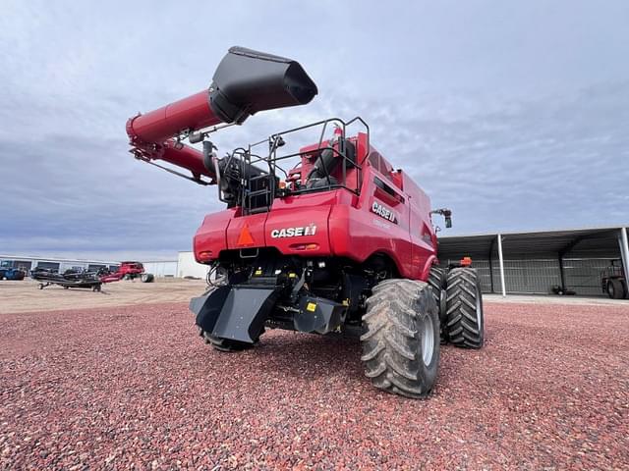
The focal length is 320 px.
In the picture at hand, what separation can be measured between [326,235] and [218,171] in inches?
65.0

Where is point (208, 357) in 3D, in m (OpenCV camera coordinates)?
(-1.35, 1.56, 4.14)

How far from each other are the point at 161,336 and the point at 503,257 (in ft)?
99.4

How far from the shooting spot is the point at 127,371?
357cm

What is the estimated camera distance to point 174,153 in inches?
194

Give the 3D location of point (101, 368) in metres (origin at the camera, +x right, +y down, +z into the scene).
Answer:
(-2.43, 1.52, 3.69)

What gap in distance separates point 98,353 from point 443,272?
541 cm

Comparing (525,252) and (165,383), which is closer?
(165,383)

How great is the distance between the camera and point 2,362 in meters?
3.90

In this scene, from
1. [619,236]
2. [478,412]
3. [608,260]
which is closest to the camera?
[478,412]

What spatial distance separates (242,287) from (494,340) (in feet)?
15.1

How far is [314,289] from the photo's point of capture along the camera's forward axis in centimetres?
374

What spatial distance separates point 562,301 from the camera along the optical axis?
17438mm

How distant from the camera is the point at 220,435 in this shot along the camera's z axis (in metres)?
2.19

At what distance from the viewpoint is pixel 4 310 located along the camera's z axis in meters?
9.47

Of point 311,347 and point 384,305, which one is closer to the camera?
point 384,305

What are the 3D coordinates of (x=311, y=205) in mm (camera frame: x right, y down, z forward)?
(-35, -309, 3342)

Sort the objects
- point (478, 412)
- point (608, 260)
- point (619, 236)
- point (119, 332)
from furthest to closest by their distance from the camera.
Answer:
point (608, 260)
point (619, 236)
point (119, 332)
point (478, 412)

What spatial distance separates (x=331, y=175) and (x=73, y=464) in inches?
144

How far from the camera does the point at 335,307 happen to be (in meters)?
3.06

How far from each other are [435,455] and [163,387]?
2436 millimetres

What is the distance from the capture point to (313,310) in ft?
10.3

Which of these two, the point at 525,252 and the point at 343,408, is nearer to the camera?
the point at 343,408
